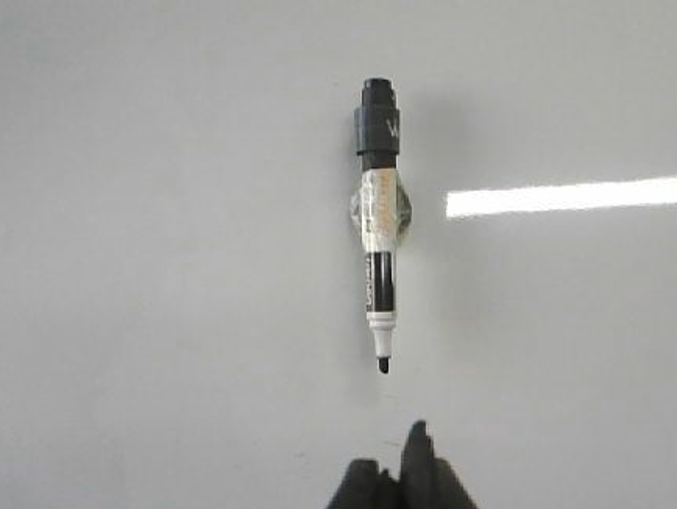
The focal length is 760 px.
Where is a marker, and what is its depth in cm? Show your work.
Position in the image: (381, 210)
Opposite edges: (381, 78), (381, 370)
Size in the image = 370 − 78 = 292 px
Physical size ≈ 13.4 cm
Depth = focal length × physical size ÷ size in the image = 760 × 13.4 ÷ 292 = 34.9 cm
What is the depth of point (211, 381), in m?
0.39
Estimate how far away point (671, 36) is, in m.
0.37
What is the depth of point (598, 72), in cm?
36.9
